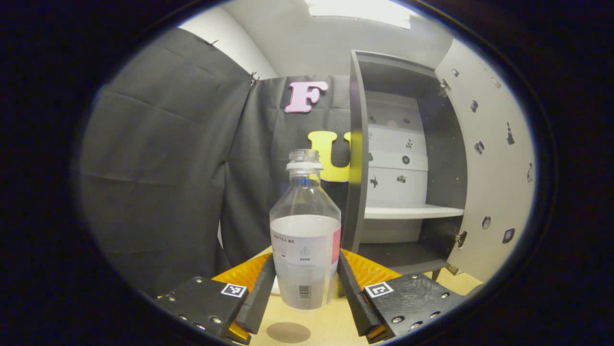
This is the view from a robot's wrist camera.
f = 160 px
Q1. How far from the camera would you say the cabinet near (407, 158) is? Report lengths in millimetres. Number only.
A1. 585

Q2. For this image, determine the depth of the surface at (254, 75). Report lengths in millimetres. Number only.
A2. 1095

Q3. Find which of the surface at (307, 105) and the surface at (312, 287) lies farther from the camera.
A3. surface at (307, 105)

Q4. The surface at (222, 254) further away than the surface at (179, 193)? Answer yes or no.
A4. yes

